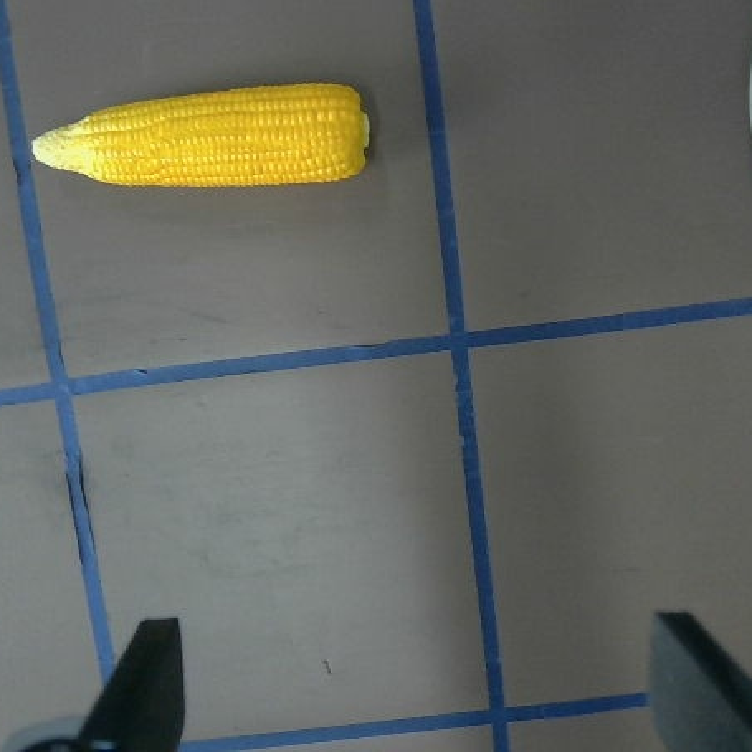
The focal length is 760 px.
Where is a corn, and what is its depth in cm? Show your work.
Position in the image: (205, 136)
Opposite edges: (33, 149), (370, 130)
Apparent size = sqrt((370 - 33)^2 + (149 - 130)^2) = 338 px
Actual size: about 18.5 cm
Depth = focal length * actual size / apparent size = 760 * 18.5 / 338 = 41.6 cm
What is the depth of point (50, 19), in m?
0.435
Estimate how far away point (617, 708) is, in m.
0.478
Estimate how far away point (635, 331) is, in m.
0.449
